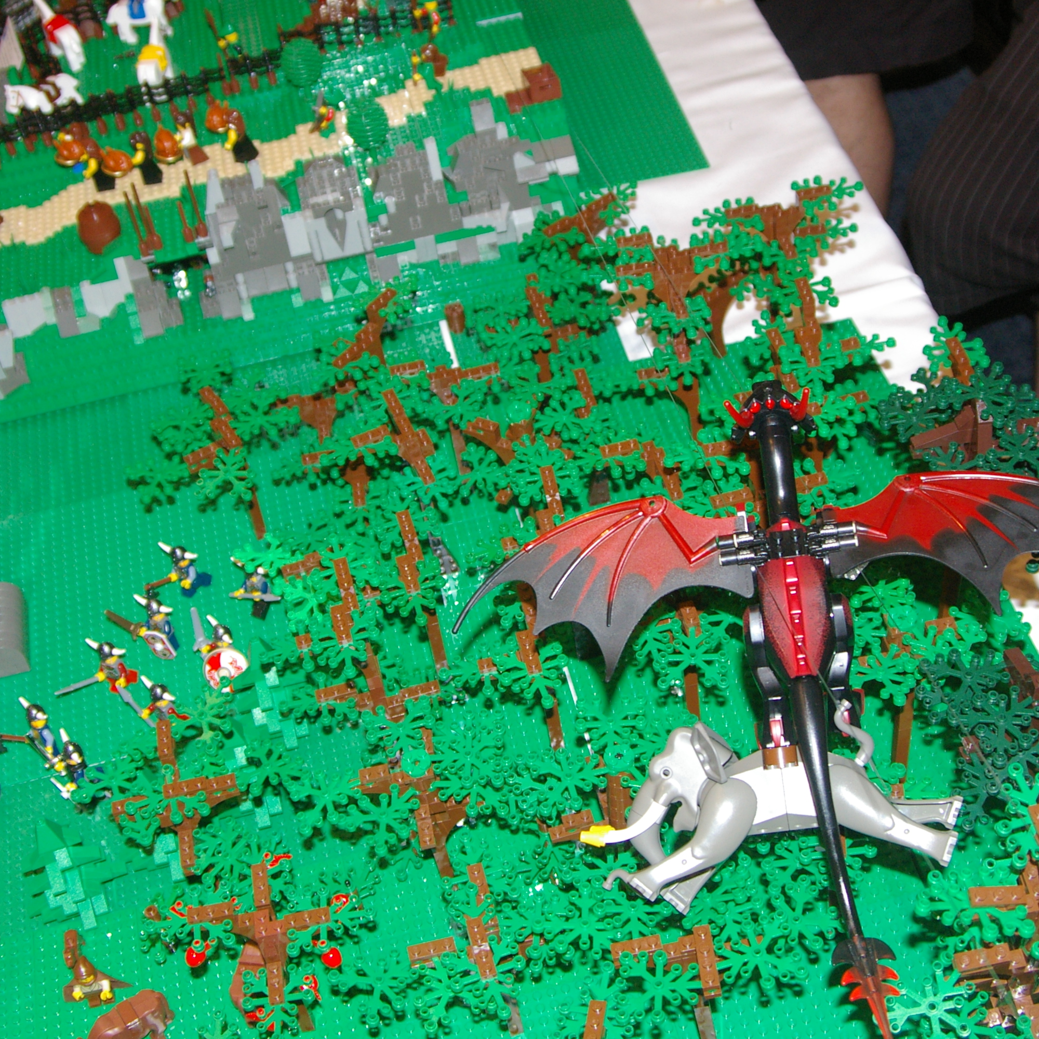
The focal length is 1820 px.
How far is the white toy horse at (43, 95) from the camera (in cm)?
173.5
